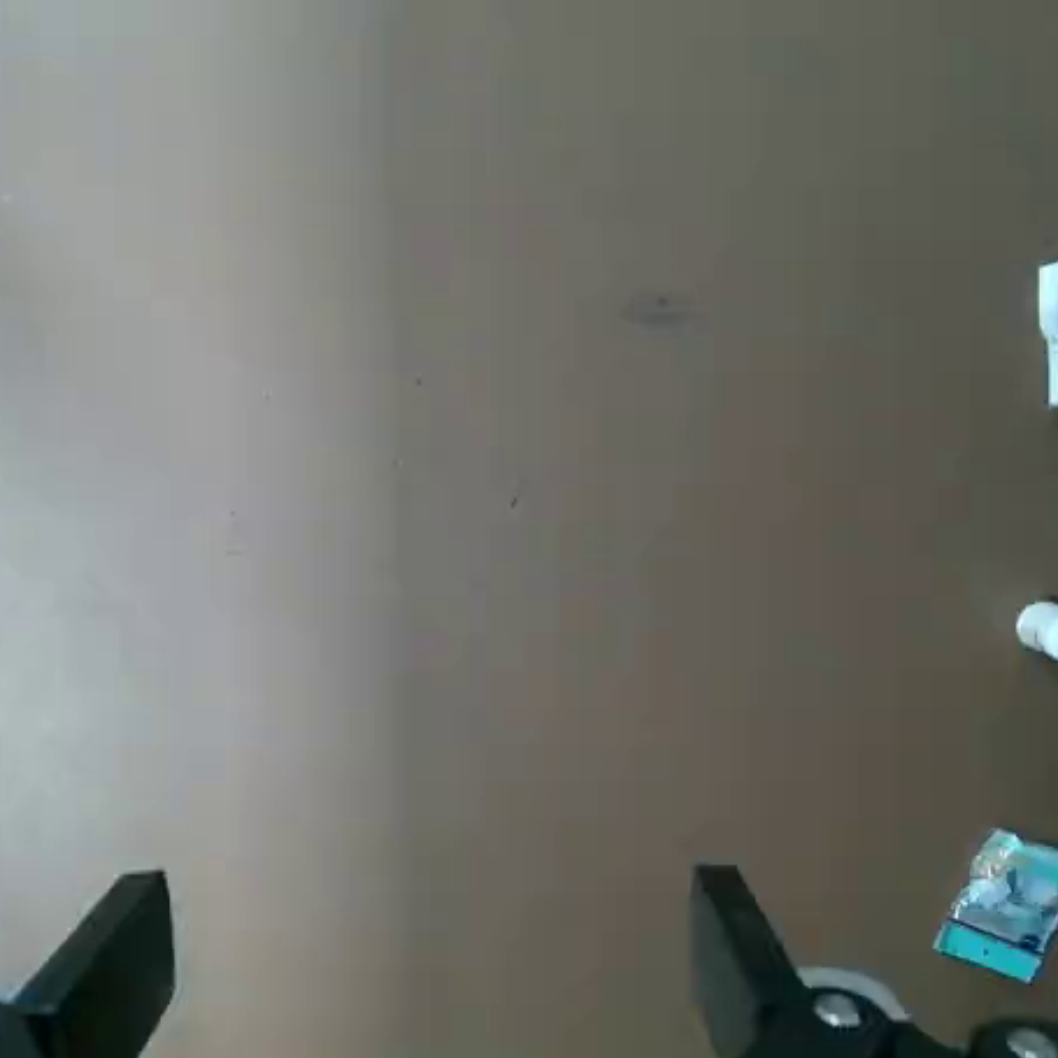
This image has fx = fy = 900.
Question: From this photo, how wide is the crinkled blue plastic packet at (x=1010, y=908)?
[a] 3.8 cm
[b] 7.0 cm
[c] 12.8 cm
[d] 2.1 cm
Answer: b

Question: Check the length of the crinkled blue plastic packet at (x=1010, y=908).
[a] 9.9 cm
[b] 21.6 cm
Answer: a

